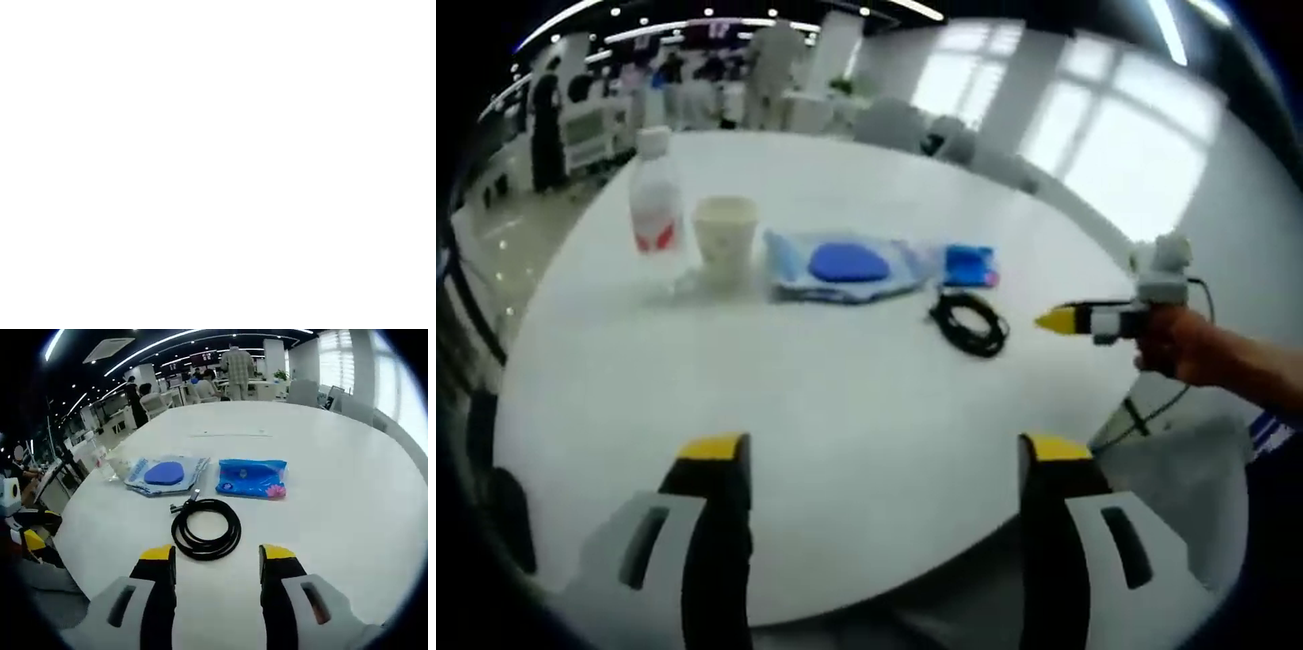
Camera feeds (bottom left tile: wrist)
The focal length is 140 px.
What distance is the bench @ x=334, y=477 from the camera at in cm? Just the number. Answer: 25.2
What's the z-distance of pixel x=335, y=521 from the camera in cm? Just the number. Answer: 18.0
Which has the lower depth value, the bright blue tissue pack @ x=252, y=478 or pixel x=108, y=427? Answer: bright blue tissue pack @ x=252, y=478
